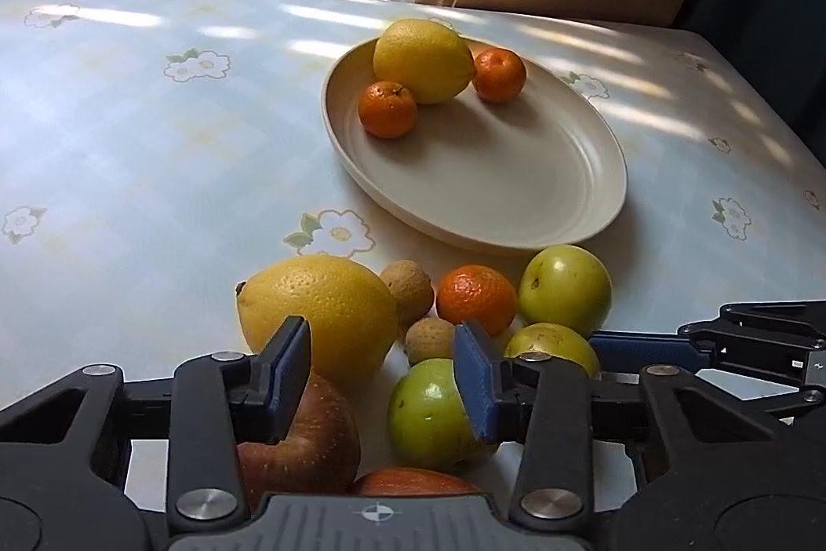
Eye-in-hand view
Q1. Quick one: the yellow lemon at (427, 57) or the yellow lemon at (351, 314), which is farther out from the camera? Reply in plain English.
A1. The yellow lemon at (427, 57).

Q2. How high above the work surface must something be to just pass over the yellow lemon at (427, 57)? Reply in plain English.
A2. It reaches 5.7 cm.

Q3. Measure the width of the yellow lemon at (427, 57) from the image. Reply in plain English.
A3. 6.2 cm or so.

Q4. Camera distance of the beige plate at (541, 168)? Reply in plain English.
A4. Close to 36.9 cm.

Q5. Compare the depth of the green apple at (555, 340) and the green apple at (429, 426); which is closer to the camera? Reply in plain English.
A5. That's the green apple at (429, 426).

